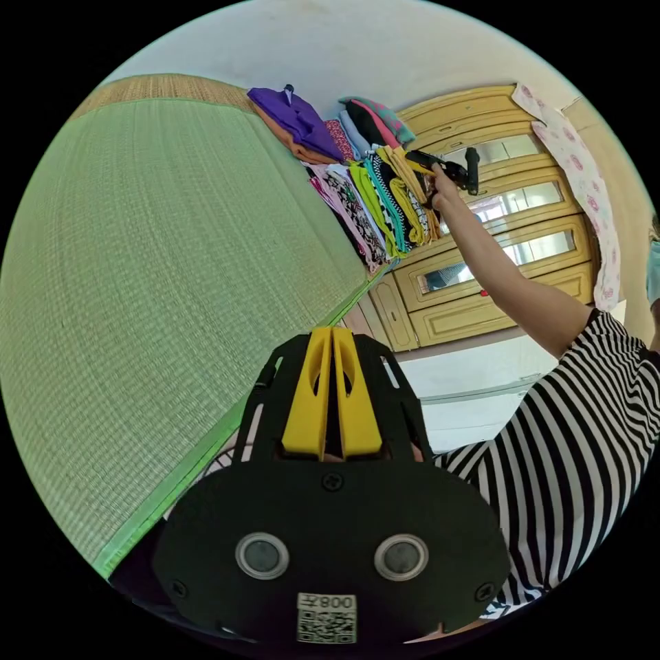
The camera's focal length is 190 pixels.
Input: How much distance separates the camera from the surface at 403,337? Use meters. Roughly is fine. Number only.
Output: 1.7
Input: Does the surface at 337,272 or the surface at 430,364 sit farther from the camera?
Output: surface at 430,364
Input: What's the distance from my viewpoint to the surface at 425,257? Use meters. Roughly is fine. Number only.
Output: 1.3
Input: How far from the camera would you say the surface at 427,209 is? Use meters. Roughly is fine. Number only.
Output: 0.5
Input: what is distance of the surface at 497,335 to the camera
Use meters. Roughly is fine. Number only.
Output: 1.3
